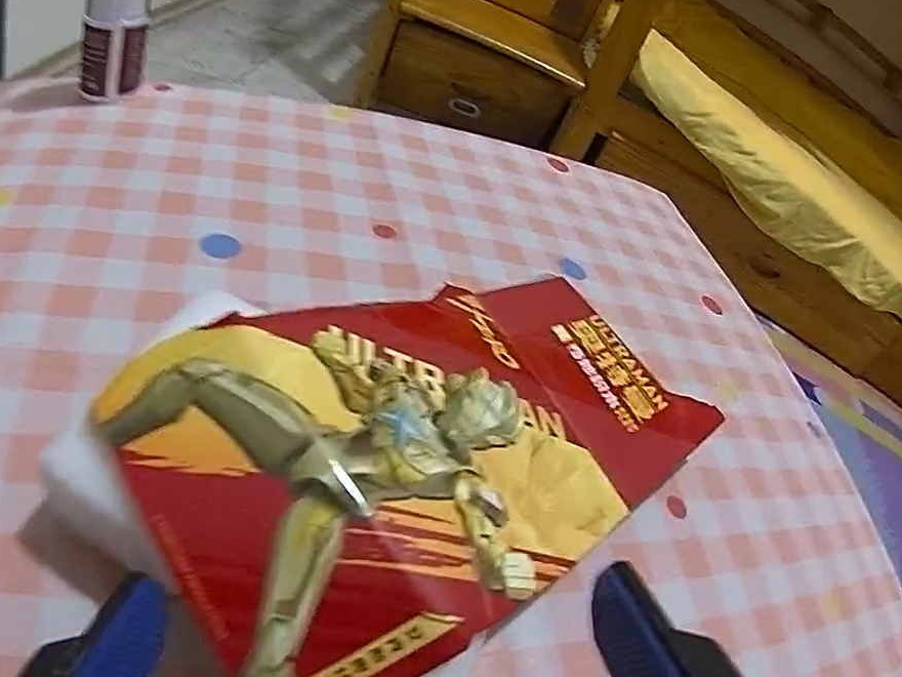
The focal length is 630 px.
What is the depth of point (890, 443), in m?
1.190
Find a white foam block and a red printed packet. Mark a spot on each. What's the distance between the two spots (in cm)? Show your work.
White foam block: at (84, 482), depth ≈ 11.7 cm
Red printed packet: at (358, 486), depth ≈ 12.3 cm
Difference in the image plane ≈ 5.5 cm
Depth difference = 12.3 - 11.7 = 0.6 cm
Straight-line distance = sqrt(difference in the image plane^2 + depth difference^2) = sqrt(5.5^2 + 0.6^2) = 5.5 cm
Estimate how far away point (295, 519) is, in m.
0.117
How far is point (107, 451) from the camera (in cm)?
11.9
